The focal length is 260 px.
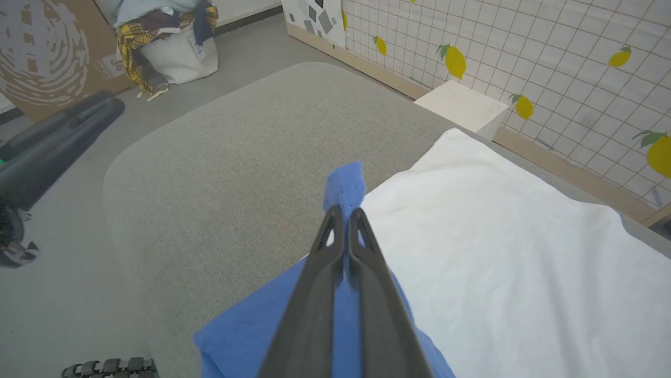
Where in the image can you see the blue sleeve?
[345,184]

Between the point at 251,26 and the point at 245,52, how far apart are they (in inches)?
16.54

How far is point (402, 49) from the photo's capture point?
1006 mm

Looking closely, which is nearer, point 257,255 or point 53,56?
point 257,255

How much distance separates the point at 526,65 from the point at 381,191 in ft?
2.281

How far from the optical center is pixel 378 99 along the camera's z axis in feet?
1.580

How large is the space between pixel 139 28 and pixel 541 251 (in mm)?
1757

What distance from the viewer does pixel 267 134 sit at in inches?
17.14

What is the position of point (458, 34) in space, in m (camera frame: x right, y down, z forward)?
(0.390, -0.487, 0.805)

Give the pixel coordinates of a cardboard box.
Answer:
[41, 63]

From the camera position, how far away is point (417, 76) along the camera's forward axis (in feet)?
3.351

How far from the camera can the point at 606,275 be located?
251 millimetres

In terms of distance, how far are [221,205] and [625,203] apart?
100.9 cm

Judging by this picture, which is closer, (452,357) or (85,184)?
(452,357)

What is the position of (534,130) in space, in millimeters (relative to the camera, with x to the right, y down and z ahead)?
(610, -176, 778)

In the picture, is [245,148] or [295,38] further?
[295,38]

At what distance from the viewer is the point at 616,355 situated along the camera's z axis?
20.7cm

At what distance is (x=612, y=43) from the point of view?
0.539 m

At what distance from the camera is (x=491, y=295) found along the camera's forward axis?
0.245 meters
